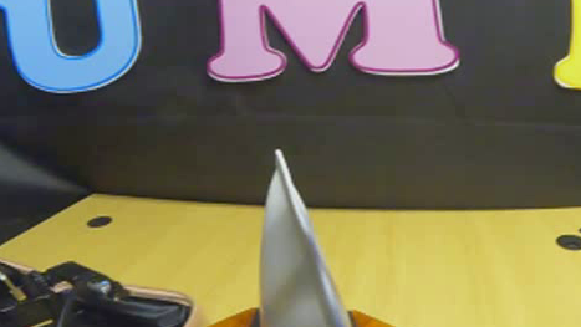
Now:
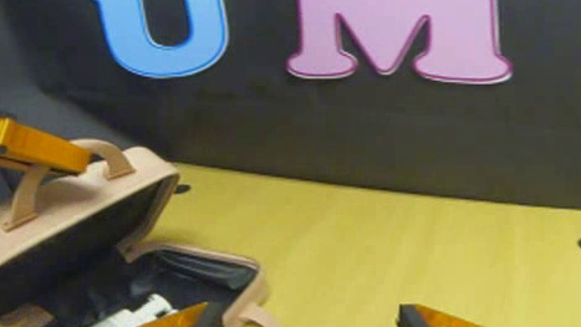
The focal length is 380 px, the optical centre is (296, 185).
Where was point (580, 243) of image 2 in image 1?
[558, 241]
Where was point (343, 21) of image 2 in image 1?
[270, 14]
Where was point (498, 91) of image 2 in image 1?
[446, 82]
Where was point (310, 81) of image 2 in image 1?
[234, 85]
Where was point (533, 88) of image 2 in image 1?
[484, 77]
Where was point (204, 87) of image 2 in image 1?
[119, 102]
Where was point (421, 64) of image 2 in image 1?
[358, 56]
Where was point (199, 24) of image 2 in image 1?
[110, 28]
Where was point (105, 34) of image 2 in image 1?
[10, 46]
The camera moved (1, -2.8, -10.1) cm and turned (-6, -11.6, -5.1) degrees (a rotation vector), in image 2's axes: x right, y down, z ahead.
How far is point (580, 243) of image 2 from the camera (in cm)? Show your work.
Same point in image 1: (558, 241)
Lens distortion: too large to triangulate
Estimated depth ≈ 54.5 cm
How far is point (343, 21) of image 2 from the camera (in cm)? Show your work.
Same point in image 1: (270, 14)
Lens distortion: too large to triangulate
Estimated depth ≈ 57.2 cm
